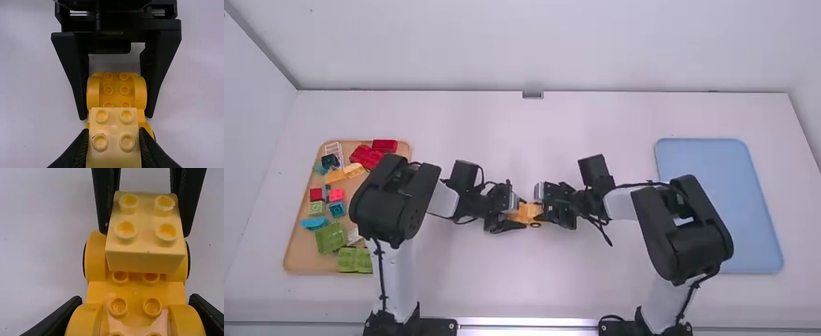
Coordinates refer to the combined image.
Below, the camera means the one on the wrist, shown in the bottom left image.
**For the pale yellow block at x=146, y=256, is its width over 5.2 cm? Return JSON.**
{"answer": false}

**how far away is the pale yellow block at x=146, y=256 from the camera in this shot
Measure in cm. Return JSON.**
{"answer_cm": 6.9}

